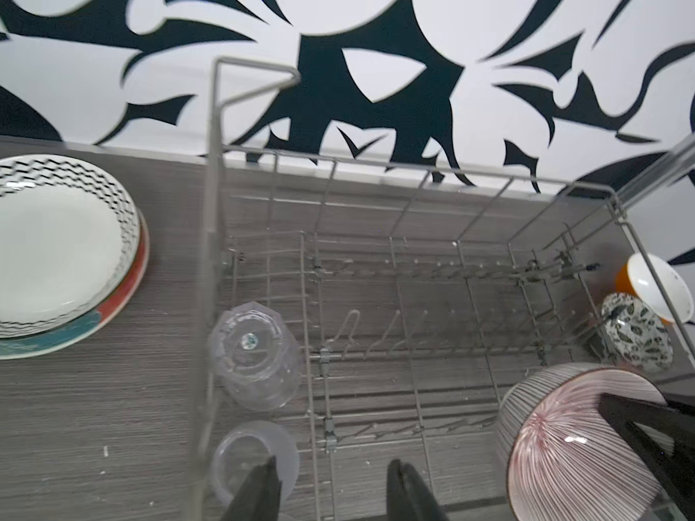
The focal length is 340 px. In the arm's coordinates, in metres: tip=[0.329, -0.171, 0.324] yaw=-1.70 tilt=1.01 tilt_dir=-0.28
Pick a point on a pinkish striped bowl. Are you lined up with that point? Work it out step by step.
Pinkish striped bowl: pixel (583, 487)
Where the gripper would land, going straight down: (260, 499)
Offset right in the image ≈ 0.214 m
Offset up in the image ≈ 0.005 m
Image right, in the arm's axes = (cos(yaw), sin(yaw)) = (cos(-1.70), sin(-1.70)) = (-0.129, -0.992)
Image up, in the arm's axes = (-sin(yaw), cos(yaw)) = (0.992, -0.129)
Move = offset right × image right + offset up × image up = 0.214 × (-0.129, -0.992) + 0.005 × (0.992, -0.129) = (-0.023, -0.213) m
Target = tip + move = (0.329, -0.171) + (-0.023, -0.213) = (0.306, -0.384) m
Length of the move = √((-0.023)² + (-0.213)²) = 0.214 m
Lined up (within 0.02 m)? 0.214 ≥ 0.02, so no
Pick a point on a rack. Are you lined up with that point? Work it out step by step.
Rack: pixel (434, 290)
Where the gripper would land, going straight down: (260, 499)
Offset right in the image ≈ 0.232 m
Offset up in the image ≈ 0.255 m
Image right, in the arm's axes = (cos(yaw), sin(yaw)) = (cos(-1.70), sin(-1.70)) = (-0.129, -0.992)
Image up, in the arm's axes = (-sin(yaw), cos(yaw)) = (0.992, -0.129)
Move = offset right × image right + offset up × image up = 0.232 × (-0.129, -0.992) + 0.255 × (0.992, -0.129) = (0.223, -0.263) m
Target = tip + move = (0.329, -0.171) + (0.223, -0.263) = (0.552, -0.434) m
Length of the move = √(0.223² + (-0.263)²) = 0.345 m
Lined up (within 0.02 m)? 0.345 ≥ 0.02, so no
